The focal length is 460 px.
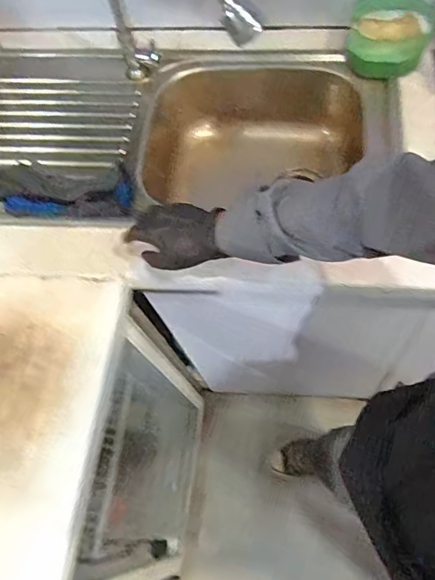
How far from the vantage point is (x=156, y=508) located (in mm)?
1334

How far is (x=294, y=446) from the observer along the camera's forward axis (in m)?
1.409

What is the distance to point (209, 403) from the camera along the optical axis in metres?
1.480

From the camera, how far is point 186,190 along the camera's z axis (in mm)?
1098

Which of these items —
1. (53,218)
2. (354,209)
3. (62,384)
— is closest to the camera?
(354,209)

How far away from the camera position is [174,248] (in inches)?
24.27

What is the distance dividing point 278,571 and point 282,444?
1.173ft

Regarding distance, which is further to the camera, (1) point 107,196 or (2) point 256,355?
(2) point 256,355

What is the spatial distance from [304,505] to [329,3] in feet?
4.499

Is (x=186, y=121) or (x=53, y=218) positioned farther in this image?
(x=186, y=121)

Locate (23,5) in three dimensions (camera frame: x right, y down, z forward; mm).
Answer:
(-389, -589, 998)

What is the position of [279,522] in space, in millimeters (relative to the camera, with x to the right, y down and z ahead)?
(204, 717, 1423)

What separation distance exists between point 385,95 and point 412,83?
54 millimetres

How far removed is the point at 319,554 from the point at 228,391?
0.564 meters

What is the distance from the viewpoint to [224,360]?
116.4 centimetres

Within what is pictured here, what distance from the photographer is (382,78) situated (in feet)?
2.737

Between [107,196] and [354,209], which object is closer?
[354,209]

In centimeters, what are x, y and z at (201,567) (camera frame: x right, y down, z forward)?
(-3.4, 79.7, 135.7)

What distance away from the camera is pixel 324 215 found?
0.459 metres

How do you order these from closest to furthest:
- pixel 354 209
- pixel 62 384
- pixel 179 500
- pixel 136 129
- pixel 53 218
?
pixel 354 209, pixel 62 384, pixel 53 218, pixel 136 129, pixel 179 500

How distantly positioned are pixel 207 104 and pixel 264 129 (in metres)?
0.132

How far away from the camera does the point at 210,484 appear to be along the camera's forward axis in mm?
1428

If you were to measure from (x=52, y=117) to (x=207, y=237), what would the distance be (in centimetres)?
51.0
